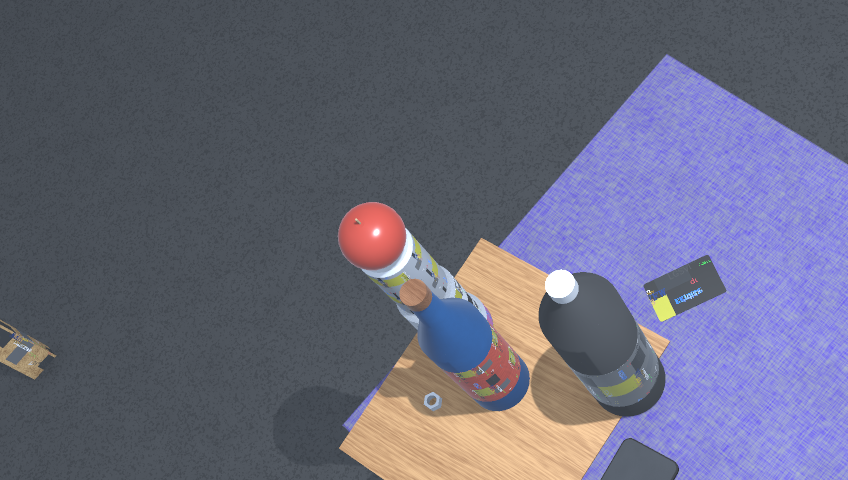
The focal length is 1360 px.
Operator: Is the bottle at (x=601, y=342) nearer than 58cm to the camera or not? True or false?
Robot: False.
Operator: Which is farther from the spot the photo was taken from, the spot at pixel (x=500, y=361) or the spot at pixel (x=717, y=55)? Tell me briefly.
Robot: Looks like the spot at pixel (x=717, y=55).
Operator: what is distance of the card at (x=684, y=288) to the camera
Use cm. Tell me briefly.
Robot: About 162cm from the camera.
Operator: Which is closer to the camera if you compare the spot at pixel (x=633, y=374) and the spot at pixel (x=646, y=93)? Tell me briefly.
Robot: The spot at pixel (x=633, y=374), it seems.
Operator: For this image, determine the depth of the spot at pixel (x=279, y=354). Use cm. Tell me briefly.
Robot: 258cm or so.
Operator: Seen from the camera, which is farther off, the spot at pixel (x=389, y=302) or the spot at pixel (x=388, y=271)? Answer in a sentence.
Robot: My answer is the spot at pixel (x=389, y=302).
